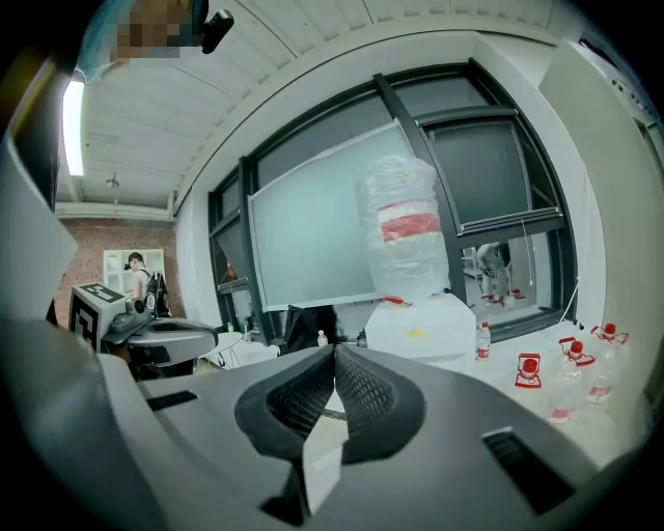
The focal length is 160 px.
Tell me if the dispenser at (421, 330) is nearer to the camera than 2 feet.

Yes

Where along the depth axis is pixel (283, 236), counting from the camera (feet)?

4.9 feet

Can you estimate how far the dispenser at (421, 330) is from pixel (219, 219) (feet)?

10.1 feet

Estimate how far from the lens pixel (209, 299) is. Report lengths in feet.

6.6 feet

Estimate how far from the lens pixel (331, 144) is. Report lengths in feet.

4.3 feet

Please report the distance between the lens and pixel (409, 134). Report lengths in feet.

2.8 feet

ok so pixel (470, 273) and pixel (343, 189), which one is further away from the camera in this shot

Pixel (343, 189)

